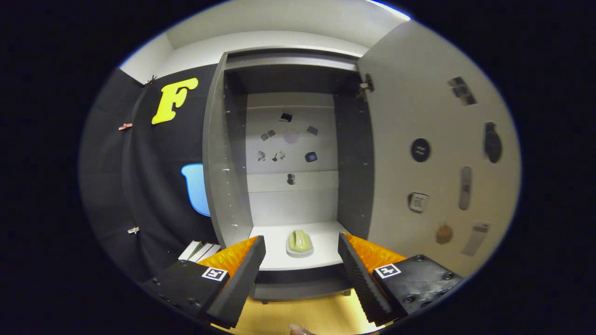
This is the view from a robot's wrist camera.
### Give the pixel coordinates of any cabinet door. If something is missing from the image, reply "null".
[419, 153]

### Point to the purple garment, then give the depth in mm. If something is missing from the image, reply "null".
null

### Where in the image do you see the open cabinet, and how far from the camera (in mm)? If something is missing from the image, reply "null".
[224, 153], 317 millimetres

